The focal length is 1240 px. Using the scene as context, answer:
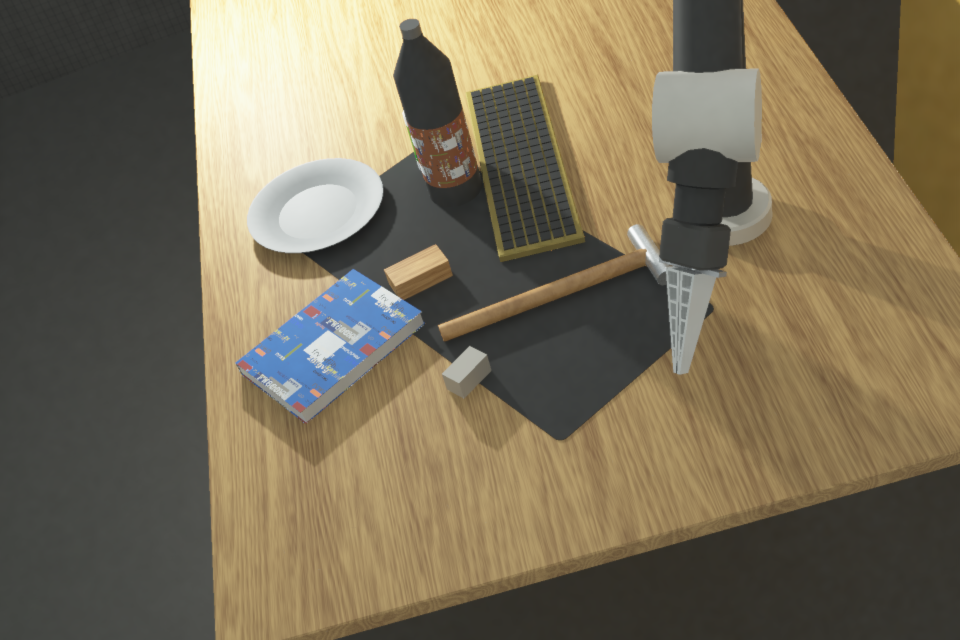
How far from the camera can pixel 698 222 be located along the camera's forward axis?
1308 millimetres

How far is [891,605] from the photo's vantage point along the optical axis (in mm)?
2290

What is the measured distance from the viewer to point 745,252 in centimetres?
176.8

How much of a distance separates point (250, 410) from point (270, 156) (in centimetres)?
58.4

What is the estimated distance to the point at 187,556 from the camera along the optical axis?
8.852 feet

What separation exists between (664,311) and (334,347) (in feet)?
1.534

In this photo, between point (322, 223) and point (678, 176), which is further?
point (322, 223)

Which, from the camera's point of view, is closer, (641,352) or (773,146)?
(641,352)

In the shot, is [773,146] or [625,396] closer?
[625,396]

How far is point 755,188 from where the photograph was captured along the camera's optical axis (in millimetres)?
1804

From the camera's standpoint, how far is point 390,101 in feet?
7.229

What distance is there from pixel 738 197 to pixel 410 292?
19.44 inches

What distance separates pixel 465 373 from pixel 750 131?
22.53 inches

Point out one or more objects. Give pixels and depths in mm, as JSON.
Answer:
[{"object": "plate", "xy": [314, 205], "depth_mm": 2033}, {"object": "book", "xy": [330, 345], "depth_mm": 1769}]

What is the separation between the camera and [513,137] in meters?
2.029

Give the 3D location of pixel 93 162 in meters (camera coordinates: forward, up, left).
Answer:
(3.825, 0.485, 1.191)

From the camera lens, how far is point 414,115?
184.6 cm

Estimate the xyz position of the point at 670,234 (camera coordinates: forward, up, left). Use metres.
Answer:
(1.335, 0.092, -0.205)
